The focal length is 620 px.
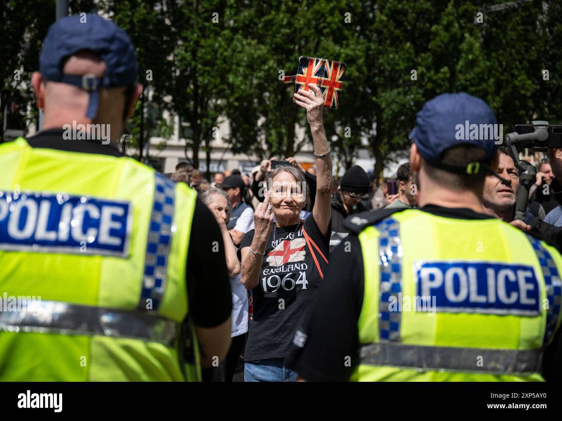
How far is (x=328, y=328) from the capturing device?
6.95ft

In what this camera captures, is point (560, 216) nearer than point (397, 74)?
Yes

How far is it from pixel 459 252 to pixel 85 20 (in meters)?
1.51

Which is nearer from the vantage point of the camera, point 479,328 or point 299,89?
point 479,328

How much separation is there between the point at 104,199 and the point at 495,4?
32284mm

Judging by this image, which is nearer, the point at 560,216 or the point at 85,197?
the point at 85,197

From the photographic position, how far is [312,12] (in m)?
23.1

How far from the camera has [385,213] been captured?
226cm

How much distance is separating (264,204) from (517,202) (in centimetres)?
166

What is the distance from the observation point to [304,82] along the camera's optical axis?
4078mm

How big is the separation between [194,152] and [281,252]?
20.5m

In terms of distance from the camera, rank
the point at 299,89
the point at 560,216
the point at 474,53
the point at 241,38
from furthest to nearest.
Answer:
1. the point at 474,53
2. the point at 241,38
3. the point at 560,216
4. the point at 299,89

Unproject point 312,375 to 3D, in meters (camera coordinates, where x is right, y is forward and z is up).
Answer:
(0.11, 2.13, -0.57)

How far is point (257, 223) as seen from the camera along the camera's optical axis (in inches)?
166

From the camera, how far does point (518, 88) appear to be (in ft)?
94.8

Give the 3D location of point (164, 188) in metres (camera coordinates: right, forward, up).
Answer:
(-0.39, 2.07, 0.07)

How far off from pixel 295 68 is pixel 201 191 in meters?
16.8

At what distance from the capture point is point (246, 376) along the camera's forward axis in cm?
432

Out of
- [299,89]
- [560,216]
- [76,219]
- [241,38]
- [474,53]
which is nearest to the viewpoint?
[76,219]

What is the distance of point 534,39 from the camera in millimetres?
29900

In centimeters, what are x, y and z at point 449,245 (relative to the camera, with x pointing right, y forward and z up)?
(58, 212, -12)

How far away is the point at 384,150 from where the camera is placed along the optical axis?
30522 mm
